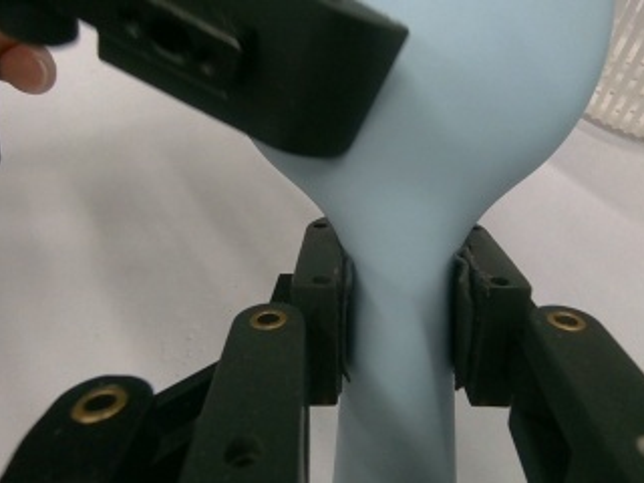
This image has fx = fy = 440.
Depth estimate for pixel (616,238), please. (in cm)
Roughly 19.0 centimeters.
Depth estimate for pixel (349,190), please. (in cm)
Roughly 7.5 centimeters.
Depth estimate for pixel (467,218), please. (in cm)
Roughly 8.0 centimeters.
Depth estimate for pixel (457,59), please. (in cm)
Roughly 6.3 centimeters.
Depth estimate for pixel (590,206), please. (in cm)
Roughly 20.1 centimeters.
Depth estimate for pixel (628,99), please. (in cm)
Roughly 20.8 centimeters.
